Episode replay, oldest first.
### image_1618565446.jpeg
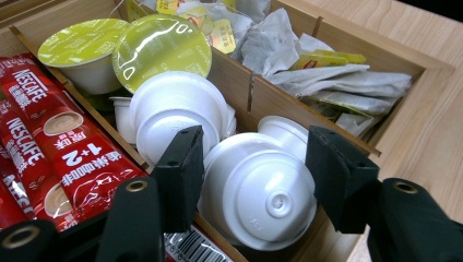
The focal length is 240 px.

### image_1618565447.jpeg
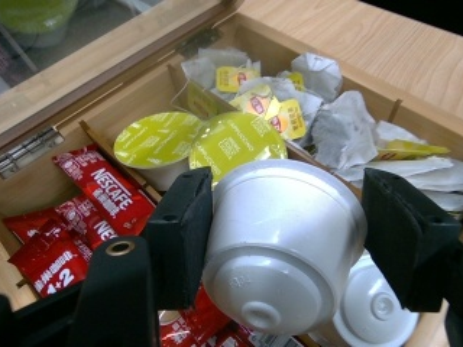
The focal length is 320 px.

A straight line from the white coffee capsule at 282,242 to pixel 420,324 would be 92 millimeters long.
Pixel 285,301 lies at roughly 69 millimeters from the camera.
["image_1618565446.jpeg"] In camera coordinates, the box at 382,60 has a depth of 141 millimeters.
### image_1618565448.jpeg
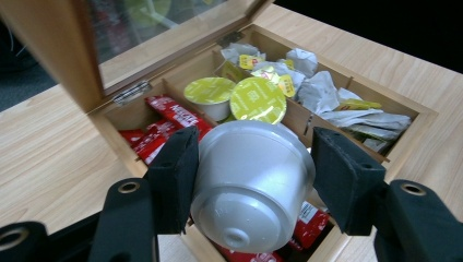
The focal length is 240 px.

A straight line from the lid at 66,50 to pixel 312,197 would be 167 millimeters long.
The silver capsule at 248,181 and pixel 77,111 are 338 millimeters apart.
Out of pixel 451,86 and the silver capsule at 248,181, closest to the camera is the silver capsule at 248,181.
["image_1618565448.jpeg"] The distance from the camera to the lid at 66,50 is 107 millimeters.
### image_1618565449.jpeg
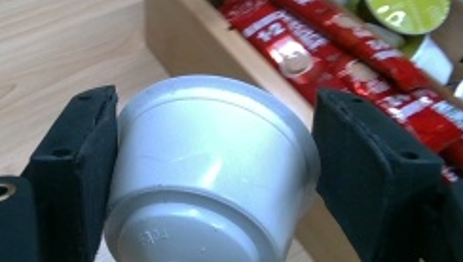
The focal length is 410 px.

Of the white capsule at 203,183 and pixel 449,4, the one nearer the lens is the white capsule at 203,183.
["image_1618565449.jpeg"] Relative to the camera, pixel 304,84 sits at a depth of 204 millimeters.
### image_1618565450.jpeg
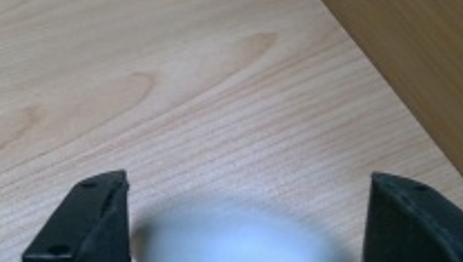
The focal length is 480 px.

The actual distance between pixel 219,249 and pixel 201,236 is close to 4 millimeters.
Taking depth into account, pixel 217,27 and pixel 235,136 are 51 millimeters apart.
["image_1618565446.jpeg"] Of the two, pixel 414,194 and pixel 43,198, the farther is pixel 43,198.
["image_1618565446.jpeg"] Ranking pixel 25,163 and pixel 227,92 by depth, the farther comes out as pixel 227,92.
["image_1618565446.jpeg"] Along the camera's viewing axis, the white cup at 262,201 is 81 millimeters out.
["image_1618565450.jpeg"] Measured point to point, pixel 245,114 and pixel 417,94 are 59 millimeters apart.
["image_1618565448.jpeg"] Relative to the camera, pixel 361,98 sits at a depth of 242 millimeters.
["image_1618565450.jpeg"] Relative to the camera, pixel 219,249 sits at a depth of 74 millimeters.
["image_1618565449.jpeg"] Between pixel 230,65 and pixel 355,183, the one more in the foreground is pixel 355,183.
